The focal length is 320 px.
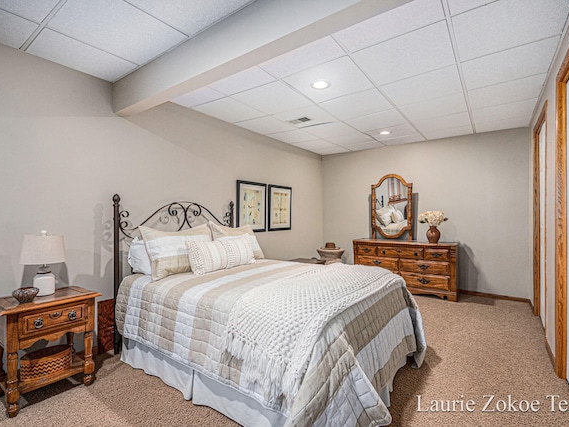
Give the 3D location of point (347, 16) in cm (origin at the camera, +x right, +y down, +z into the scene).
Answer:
(33, -104, 169)

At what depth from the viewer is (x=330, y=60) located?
2566mm

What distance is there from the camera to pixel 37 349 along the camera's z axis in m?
2.61

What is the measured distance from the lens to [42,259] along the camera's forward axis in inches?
89.8

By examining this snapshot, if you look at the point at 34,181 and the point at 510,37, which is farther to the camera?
the point at 34,181

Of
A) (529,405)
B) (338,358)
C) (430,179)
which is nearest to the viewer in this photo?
(338,358)

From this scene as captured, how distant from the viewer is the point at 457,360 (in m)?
2.72

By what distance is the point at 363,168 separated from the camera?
19.2ft

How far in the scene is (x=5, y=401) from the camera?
7.28 feet

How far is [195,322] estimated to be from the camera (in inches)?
84.9

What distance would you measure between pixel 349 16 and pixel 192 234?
7.44ft

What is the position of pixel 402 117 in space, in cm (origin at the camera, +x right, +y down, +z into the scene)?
(146, -119, 395)

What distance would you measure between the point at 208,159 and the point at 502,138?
416 centimetres

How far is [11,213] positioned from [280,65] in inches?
93.7

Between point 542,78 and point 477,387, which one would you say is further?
point 542,78

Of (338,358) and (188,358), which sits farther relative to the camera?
(188,358)

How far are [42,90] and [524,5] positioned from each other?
137 inches

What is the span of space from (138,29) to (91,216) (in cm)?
165

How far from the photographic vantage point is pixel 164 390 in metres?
2.33

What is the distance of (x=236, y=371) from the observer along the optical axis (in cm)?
186

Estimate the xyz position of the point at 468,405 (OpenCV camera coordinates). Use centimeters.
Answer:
(121, 126, 209)

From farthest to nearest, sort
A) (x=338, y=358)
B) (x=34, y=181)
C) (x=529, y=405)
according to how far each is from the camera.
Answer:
1. (x=34, y=181)
2. (x=529, y=405)
3. (x=338, y=358)

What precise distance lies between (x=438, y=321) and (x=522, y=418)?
70.1 inches
